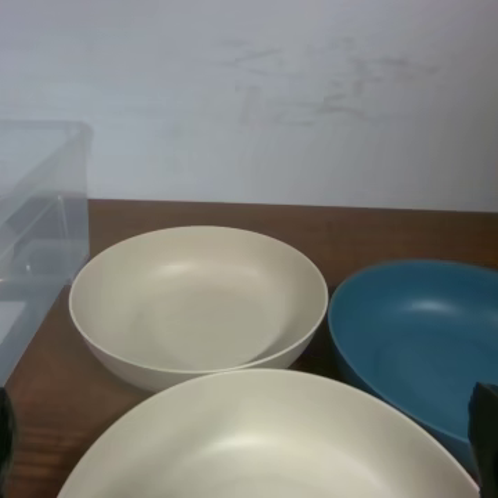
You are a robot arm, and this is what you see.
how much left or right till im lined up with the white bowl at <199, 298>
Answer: Left: 3.2cm
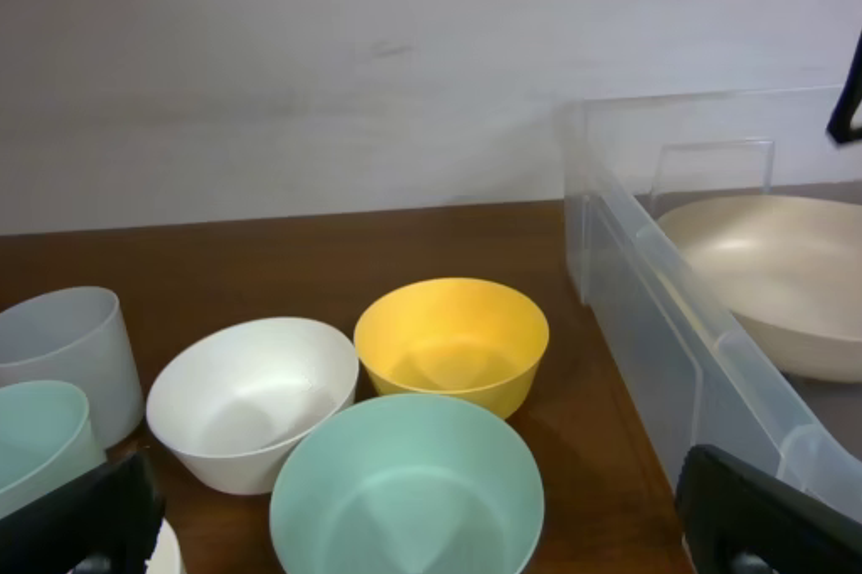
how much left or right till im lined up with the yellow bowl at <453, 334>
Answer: Right: 2.1cm
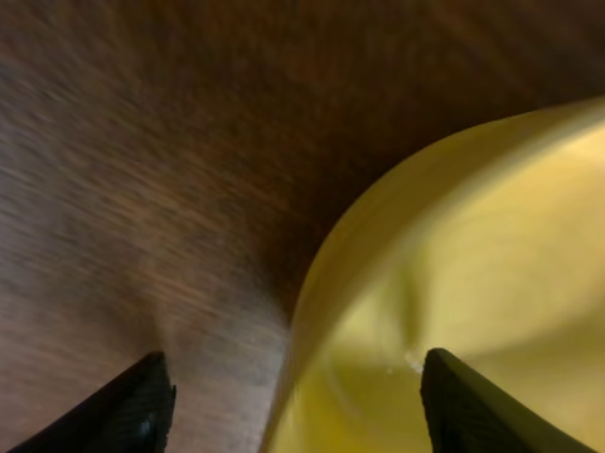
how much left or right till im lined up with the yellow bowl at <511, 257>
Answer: Right: 5.4cm
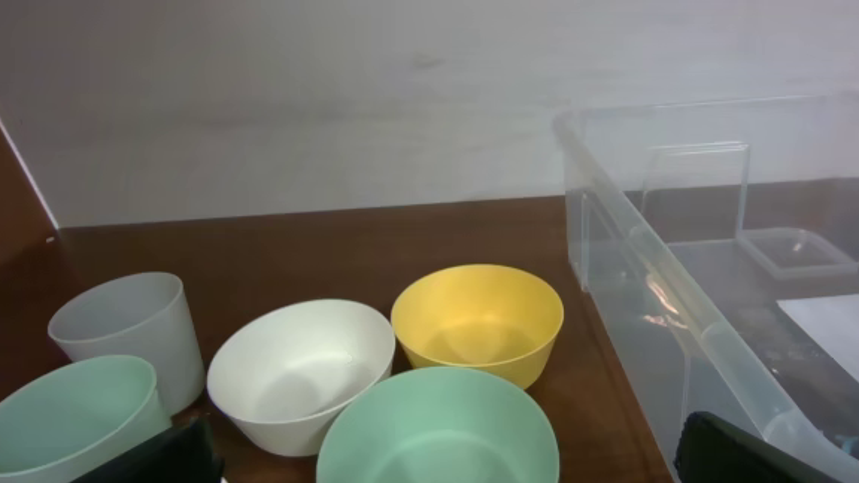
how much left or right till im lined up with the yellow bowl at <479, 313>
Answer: Right: 2.1cm
